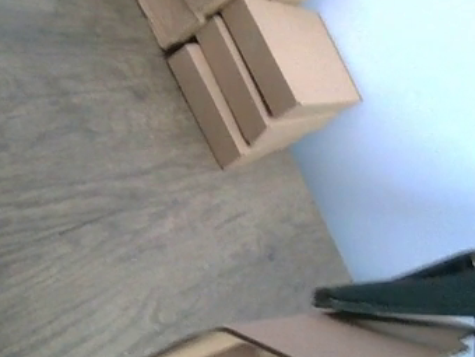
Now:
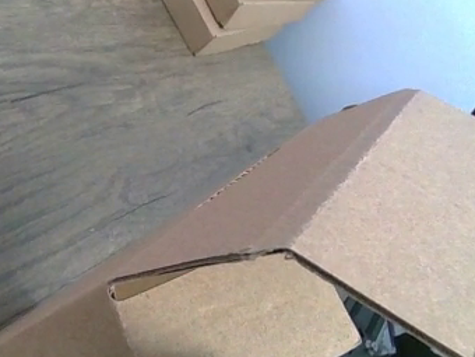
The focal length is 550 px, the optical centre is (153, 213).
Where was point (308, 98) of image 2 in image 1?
[327, 198]
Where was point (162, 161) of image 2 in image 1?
[191, 279]
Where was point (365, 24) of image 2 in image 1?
[383, 135]
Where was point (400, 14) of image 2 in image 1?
[417, 129]
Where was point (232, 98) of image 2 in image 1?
[256, 208]
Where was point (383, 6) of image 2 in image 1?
[401, 120]
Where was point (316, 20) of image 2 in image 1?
[337, 127]
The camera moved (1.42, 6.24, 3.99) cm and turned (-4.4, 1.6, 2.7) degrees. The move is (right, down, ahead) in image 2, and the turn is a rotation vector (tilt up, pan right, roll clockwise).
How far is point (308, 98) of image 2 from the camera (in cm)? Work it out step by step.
Match in image 1: (327, 198)
Lens distortion: small
Without the rotation = (327, 198) rotated by (4.4, -1.6, -2.7) degrees = (309, 148)
Disparity in y = 148 − 98 = 50 px
Pixels from centre = 148 − 213 = -65 px
Depth = (focal length × move down − pixels from centre × move ahead) / disparity = (550 × 6.24 − (-65) × 3.99) / 50 = (3432 − (-259.35)) / 50 = 3691.35 / 50 = 73.8 cm
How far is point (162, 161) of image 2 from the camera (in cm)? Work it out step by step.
Match in image 1: (191, 279)
Lens distortion: small
Without the rotation = (191, 279) rotated by (4.4, -1.6, -2.7) degrees = (177, 235)
Disparity in y = 235 − 161 = 74 px
Pixels from centre = 235 − 213 = 22 px
Depth = (focal length × move down − pixels from centre × move ahead) / disparity = (550 × 6.24 − 22 × 3.99) / 74 = (3432 − 87.78) / 74 = 3344.22 / 74 = 45.2 cm
